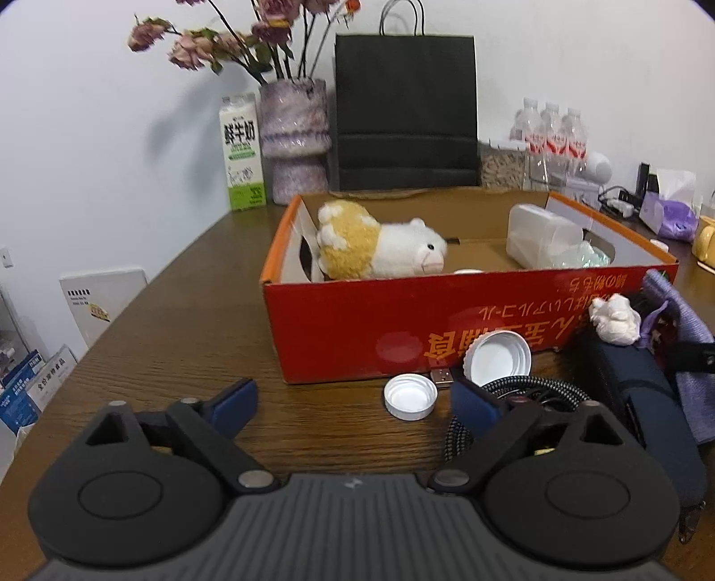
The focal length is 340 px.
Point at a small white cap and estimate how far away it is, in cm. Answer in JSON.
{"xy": [410, 397], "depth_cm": 18.3}
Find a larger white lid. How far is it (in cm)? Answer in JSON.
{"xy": [498, 360], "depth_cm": 18.3}
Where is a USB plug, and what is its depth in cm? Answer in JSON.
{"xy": [443, 376], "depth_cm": 20.0}
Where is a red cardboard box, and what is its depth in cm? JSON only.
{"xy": [402, 330], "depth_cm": 18.6}
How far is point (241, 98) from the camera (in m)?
0.540
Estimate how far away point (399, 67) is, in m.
0.485
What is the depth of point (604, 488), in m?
0.044
